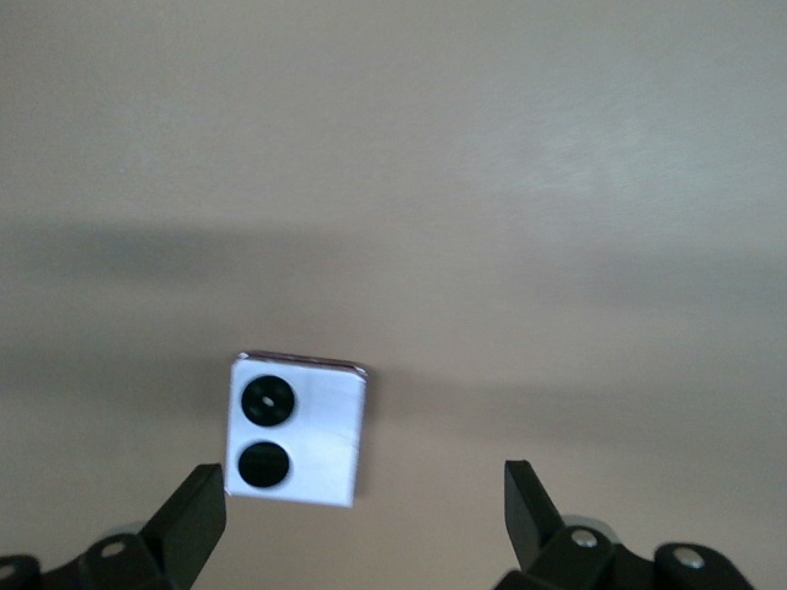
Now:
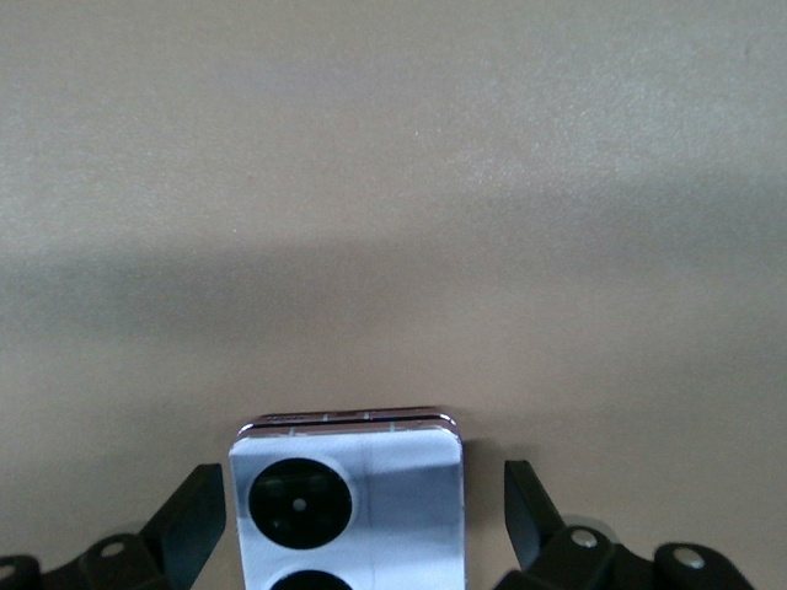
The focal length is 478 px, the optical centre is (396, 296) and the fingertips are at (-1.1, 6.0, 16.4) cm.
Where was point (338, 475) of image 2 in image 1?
[292, 388]
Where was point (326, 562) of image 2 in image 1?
[277, 437]
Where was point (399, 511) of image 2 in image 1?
[322, 415]
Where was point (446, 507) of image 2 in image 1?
[350, 417]
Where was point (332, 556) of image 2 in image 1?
[281, 434]
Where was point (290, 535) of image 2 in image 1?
[259, 418]
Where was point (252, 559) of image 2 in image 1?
[235, 429]
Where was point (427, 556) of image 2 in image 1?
[334, 443]
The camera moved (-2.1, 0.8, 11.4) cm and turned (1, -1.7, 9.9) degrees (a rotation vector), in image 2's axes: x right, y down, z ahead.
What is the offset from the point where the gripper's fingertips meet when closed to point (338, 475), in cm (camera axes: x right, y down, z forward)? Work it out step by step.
Match in image 1: (292, 388)
Lens distortion: small
Without the rotation = (292, 388) rotated by (-1, 1.7, -9.9) degrees = (324, 411)
Disparity in y = 411 - 475 = -64 px
Pixels from centre = 411 - 296 = 115 px
Depth = (focal length · move down - pixels from centre · move ahead) / disparity = (478 · 0.8 - 115 · 11.4) / (-64) = (382.4 - 1311) / (-64) = -928.6 / (-64) = 14.5 cm
Right of the camera = (x - centre x) · depth / focal length = (338 - 396) · 14.5 / 478 = -1.8 cm
Down from the camera = (y - centre y) · depth / focal length = (475 - 296) · 14.5 / 478 = 5.4 cm
From the fingertips = (right, down, depth) - fingertips = (-1.8, 5.4, 14.5) - (-1.1, 6.0, 16.4) = (-0.7, -0.6, -1.9) cm
Between the fingers? yes
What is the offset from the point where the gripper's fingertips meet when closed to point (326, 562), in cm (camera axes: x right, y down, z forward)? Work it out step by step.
Match in image 1: (277, 437)
Lens distortion: small
Without the rotation = (277, 437) rotated by (-1, 1.7, -9.9) degrees = (318, 462)
Disparity in y = 462 - 562 = -100 px
Pixels from centre = 462 - 296 = 166 px
Depth = (focal length · move down - pixels from centre · move ahead) / disparity = (478 · 0.8 - 166 · 11.4) / (-100) = (382.4 - 1892.4) / (-100) = -1510 / (-100) = 15.1 cm
Right of the camera = (x - centre x) · depth / focal length = (326 - 396) · 15.1 / 478 = -2.2 cm
Down from the camera = (y - centre y) · depth / focal length = (562 - 296) · 15.1 / 478 = 8.4 cm
From the fingertips = (right, down, depth) - fingertips = (-2.2, 8.4, 15.1) - (-1.1, 6.0, 16.4) = (-1.1, 2.4, -1.3) cm
Between the fingers? no
